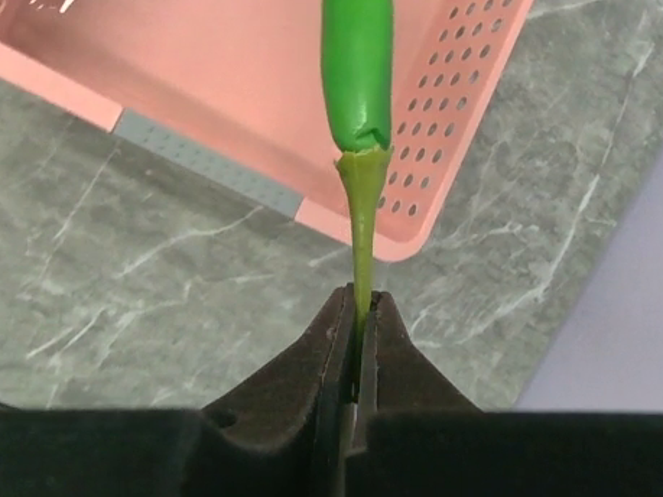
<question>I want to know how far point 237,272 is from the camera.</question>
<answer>~35.2 centimetres</answer>
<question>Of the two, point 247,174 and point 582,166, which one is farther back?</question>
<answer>point 582,166</answer>
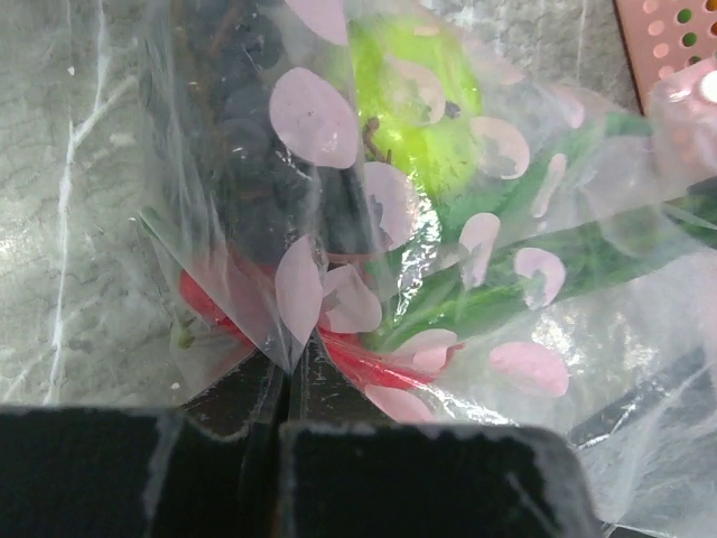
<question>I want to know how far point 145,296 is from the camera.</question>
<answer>~18.3 centimetres</answer>
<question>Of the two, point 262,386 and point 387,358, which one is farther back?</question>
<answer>point 387,358</answer>
